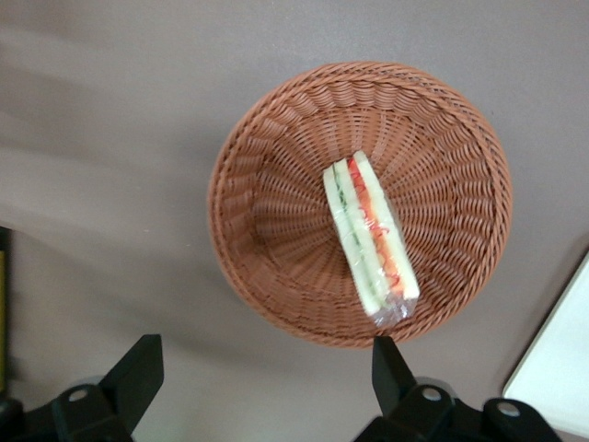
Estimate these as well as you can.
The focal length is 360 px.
is the round reddish-brown wicker basket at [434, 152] left of the jaws

No

Along the line the hand is pointing, how far ahead of the fingertips does the round reddish-brown wicker basket lie? Reply in plain English.

Something like 21.8 centimeters.

Does pointing the jaws straight at the round reddish-brown wicker basket require an upward or a downward shift in the gripper camera image? Reply in plain English.

Up.

